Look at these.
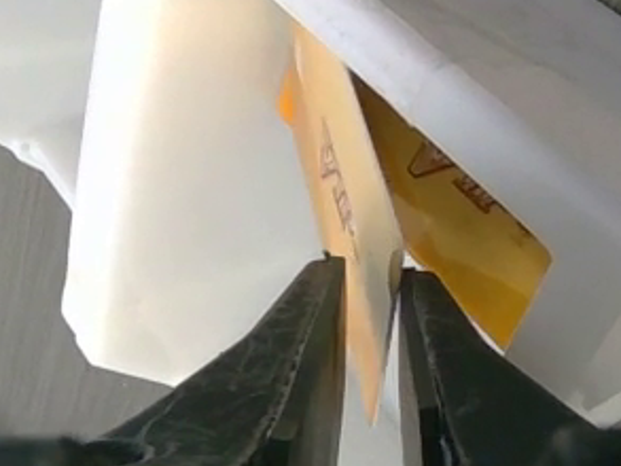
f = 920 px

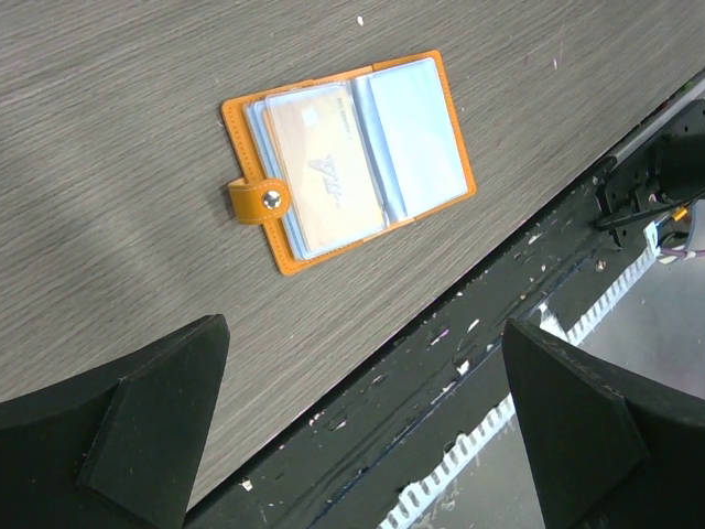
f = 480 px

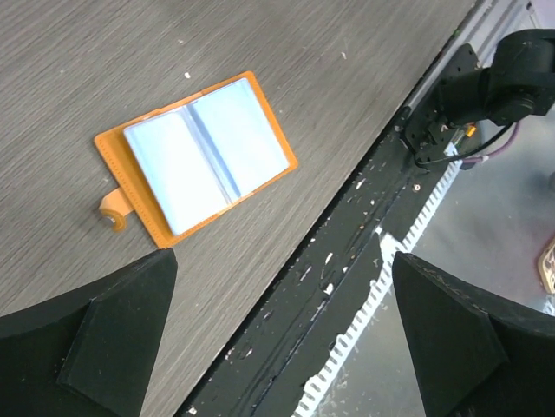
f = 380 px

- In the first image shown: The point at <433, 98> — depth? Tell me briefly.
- 128mm.
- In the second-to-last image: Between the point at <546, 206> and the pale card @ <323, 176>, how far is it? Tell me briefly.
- roughly 226mm
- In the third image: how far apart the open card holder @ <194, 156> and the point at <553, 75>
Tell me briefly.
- Roughly 362mm in a straight line.
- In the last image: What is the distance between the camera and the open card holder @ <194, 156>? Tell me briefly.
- About 320mm.
